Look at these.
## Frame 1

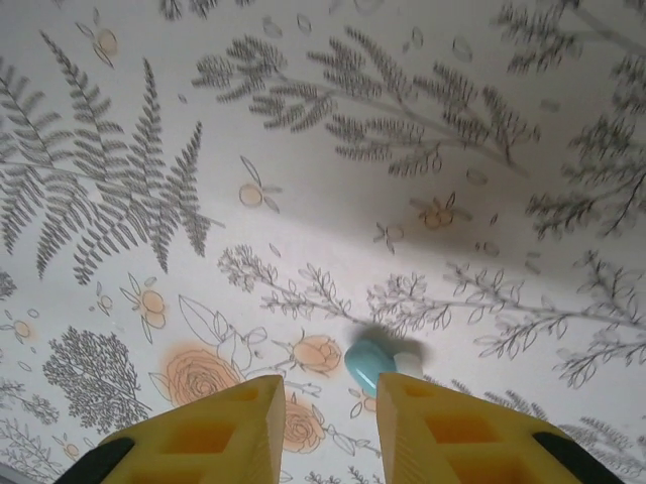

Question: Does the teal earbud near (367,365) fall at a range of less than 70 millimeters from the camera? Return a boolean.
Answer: false

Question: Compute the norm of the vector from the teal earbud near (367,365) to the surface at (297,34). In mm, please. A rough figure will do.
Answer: 111 millimeters

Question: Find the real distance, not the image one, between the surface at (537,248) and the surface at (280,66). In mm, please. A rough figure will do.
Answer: 100 millimeters

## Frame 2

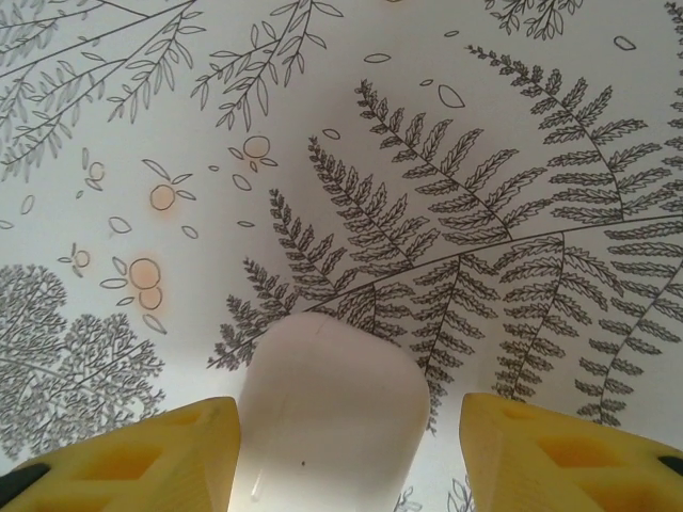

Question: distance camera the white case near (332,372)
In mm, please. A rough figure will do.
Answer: 97 millimeters

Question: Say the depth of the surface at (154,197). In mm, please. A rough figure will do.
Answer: 127 millimeters

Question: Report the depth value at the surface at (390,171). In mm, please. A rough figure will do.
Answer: 109 millimeters

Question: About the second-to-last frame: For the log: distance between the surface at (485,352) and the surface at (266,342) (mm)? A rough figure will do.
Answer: 82 millimeters

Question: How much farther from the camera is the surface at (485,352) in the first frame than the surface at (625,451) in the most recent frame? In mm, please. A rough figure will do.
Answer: 72 millimeters

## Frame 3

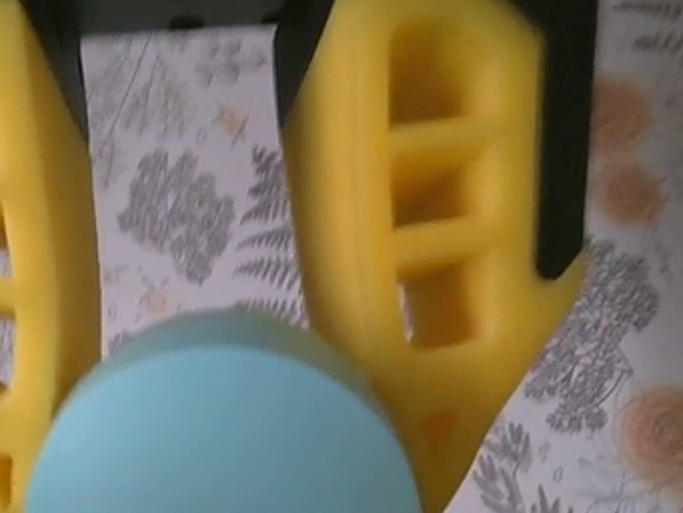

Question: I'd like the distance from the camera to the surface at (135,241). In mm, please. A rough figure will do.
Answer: 379 millimeters

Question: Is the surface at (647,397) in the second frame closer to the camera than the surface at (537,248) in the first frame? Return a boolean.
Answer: true

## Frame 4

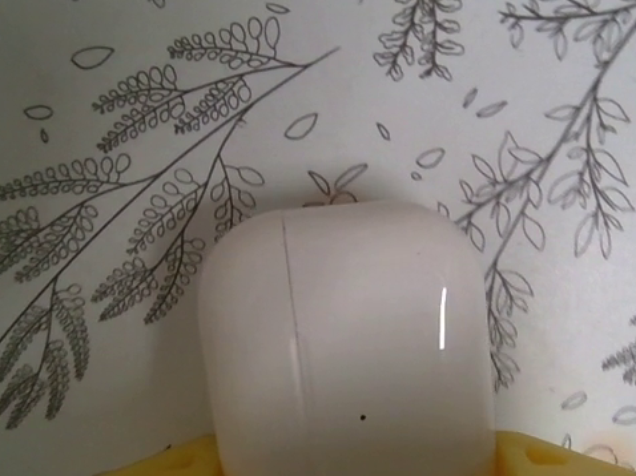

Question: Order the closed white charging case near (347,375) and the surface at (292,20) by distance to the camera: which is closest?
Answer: the closed white charging case near (347,375)

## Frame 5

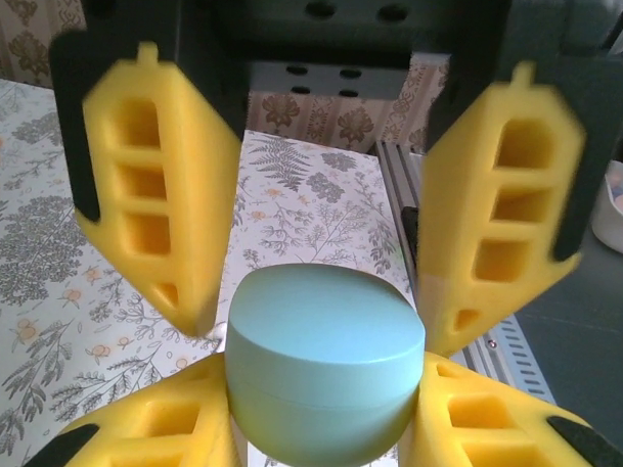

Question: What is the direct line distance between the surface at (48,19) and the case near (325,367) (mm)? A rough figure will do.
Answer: 790 millimeters

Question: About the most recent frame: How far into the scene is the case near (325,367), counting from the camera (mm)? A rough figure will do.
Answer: 62 millimeters

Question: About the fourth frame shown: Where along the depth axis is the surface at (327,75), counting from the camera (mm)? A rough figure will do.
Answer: 92 millimeters

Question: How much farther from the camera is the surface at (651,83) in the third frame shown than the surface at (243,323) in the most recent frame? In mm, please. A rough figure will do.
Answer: 309 millimeters

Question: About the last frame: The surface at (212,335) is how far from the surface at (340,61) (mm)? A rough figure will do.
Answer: 309 millimeters

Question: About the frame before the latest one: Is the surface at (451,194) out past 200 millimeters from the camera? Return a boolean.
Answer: false

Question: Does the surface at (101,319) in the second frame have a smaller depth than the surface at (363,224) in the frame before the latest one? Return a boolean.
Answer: false

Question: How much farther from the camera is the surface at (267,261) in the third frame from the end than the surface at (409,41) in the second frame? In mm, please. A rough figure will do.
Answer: 261 millimeters

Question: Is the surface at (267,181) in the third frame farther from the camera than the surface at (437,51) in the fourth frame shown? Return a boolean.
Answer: true

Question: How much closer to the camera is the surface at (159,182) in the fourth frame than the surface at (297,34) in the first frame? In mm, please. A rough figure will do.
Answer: 28 millimeters

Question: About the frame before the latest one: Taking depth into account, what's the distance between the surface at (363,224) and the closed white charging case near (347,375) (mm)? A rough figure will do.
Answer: 22 millimeters

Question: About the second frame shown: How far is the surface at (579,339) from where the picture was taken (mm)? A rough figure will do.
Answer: 97 millimeters

